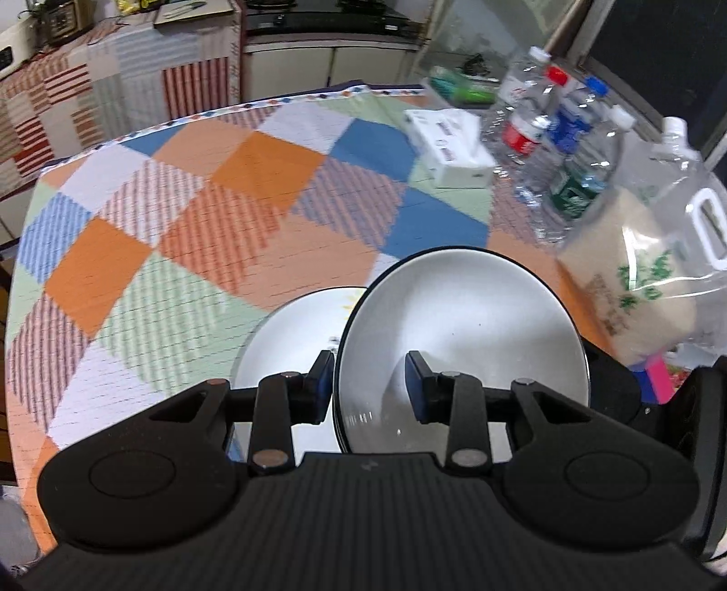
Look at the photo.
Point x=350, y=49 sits 112.5 cm from the camera.
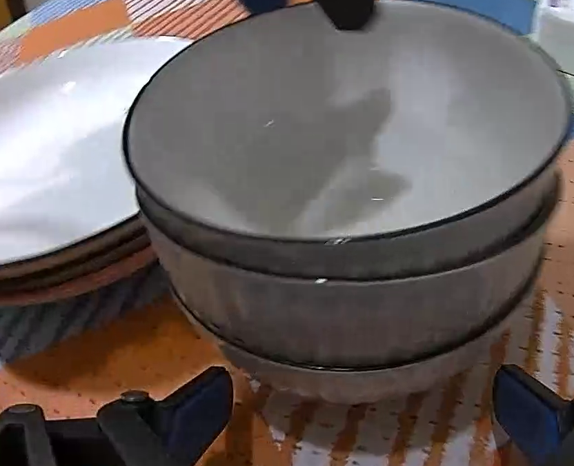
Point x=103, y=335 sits 20.4 cm from the camera.
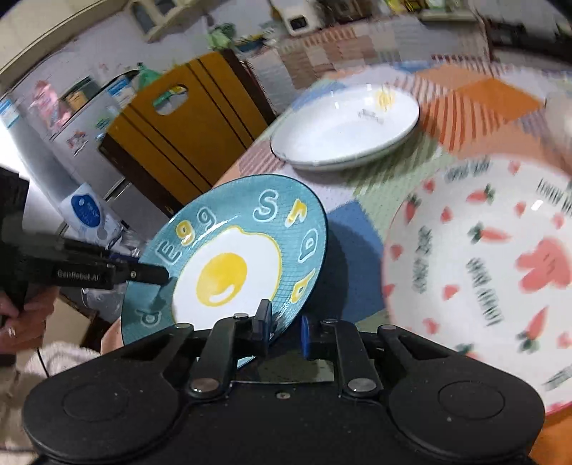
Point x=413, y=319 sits 14.2 cm from the camera.
